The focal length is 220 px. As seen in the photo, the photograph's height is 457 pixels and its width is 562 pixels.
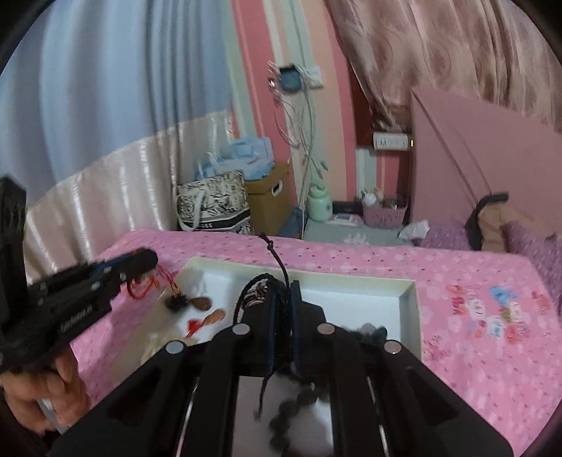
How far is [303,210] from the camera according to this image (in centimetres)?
106.3

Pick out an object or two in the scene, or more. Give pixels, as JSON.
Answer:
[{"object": "black cord bracelet", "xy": [261, 291]}, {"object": "pink bed cover", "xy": [474, 281]}]

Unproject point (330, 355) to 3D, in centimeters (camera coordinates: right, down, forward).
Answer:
(1.7, 4.3, 6.5)

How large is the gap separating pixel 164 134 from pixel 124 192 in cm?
21.1

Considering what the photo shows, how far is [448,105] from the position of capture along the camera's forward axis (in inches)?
20.34

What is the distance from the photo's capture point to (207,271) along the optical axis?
1.090 feet

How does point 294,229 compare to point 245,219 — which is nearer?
point 245,219

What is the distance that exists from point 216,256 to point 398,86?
2.854 ft

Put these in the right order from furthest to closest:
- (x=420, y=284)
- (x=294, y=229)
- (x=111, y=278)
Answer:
(x=294, y=229) → (x=420, y=284) → (x=111, y=278)

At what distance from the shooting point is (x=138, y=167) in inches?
19.41

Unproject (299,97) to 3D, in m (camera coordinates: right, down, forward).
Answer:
(0.072, -0.551, 0.774)

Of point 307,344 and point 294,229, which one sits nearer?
point 307,344

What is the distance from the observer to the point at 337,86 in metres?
0.694

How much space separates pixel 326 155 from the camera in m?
0.885

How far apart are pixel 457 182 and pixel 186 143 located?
3.371 ft

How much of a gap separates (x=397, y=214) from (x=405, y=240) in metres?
0.114

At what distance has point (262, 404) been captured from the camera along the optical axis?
16.4 centimetres

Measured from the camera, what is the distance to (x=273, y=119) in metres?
0.866
